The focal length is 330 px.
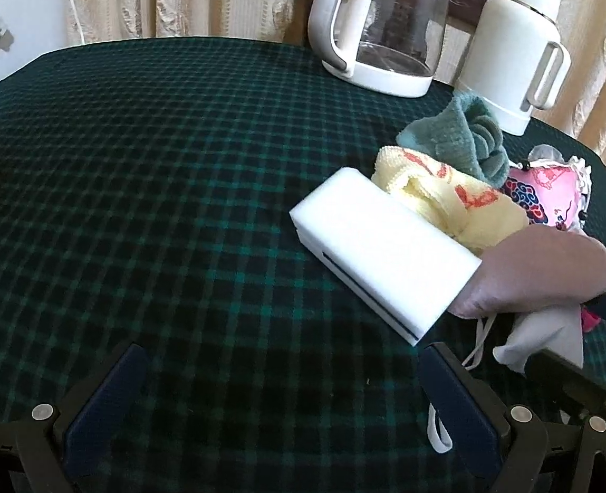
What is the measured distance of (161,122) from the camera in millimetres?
239

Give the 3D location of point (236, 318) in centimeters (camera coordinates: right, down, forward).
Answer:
(-3.0, 3.3, 14.3)

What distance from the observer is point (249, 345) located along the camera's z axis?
136mm

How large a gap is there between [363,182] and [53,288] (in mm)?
170

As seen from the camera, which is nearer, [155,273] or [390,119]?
[155,273]

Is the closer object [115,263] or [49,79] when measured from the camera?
[115,263]

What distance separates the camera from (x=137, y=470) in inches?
3.58

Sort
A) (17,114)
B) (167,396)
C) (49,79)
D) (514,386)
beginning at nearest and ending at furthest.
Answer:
(167,396), (514,386), (17,114), (49,79)

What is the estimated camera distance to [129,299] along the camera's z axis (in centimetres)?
13.8

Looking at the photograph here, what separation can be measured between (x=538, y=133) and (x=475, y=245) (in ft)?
1.369

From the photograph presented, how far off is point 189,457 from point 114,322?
7.0cm

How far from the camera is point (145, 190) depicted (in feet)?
0.610

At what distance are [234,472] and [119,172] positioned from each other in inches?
7.60

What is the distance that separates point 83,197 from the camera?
175mm

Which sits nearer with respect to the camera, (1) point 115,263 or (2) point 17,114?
(1) point 115,263

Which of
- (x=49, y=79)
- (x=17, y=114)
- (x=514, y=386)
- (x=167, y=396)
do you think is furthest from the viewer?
(x=49, y=79)

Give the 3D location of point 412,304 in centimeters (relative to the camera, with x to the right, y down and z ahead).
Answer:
(4.5, 2.4, 12.7)

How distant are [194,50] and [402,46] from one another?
0.273m

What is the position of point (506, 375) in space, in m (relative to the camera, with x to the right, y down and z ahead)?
(0.111, 0.069, 0.141)

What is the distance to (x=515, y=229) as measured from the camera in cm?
16.5

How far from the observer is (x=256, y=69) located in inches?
13.32

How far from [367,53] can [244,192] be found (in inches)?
9.72

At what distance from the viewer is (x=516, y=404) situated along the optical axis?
0.131 metres
